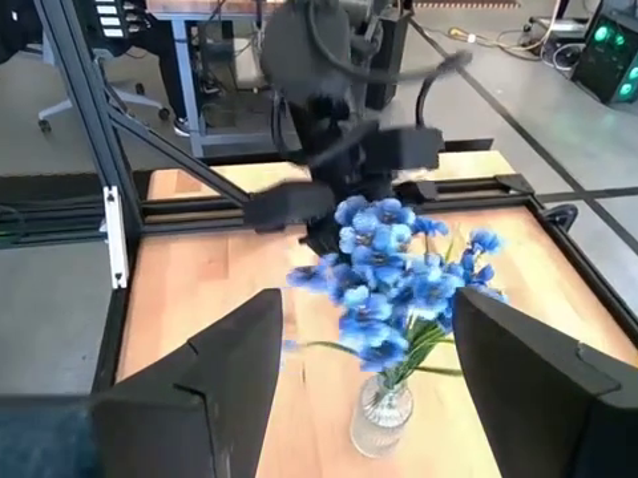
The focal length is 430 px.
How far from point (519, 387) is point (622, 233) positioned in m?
2.513

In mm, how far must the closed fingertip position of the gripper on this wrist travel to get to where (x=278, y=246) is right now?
629

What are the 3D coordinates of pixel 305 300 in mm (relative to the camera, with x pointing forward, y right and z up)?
(650, -21, -93)

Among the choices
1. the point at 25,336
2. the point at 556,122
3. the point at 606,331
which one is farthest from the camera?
the point at 556,122

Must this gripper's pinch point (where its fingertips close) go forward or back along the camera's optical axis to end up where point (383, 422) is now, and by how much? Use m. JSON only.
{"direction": "forward", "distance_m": 0.318}

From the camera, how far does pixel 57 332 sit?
1567 mm

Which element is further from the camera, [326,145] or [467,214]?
[467,214]

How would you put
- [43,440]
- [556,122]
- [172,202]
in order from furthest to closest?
[556,122] → [172,202] → [43,440]

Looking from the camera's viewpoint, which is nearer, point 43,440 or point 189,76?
point 43,440

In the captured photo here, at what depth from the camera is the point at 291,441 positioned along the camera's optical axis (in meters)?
0.504

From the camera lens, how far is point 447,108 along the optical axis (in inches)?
118.01

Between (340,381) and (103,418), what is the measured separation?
554mm

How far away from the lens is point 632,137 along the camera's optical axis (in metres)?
2.800

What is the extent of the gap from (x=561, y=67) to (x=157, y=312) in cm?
402.6

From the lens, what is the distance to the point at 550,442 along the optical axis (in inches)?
2.72

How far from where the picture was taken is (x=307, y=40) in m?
0.290

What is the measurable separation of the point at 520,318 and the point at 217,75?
276.3 cm

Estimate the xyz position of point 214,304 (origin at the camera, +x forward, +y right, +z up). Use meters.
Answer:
(0.642, -0.154, -0.097)

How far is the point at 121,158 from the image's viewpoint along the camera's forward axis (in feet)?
2.047

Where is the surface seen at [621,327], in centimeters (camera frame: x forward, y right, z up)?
(63.5, 45.5, -13.3)

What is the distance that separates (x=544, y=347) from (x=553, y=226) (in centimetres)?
80.7

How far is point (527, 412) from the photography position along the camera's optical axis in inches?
2.98

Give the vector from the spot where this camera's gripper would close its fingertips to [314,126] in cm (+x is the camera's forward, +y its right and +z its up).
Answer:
(23.4, -1.6, 10.7)

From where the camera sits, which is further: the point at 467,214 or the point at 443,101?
the point at 443,101

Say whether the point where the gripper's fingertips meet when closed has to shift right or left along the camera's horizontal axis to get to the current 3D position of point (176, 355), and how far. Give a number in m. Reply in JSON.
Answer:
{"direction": "left", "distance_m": 0.035}

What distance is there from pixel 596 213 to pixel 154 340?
234.4cm

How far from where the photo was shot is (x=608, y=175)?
2.472 m
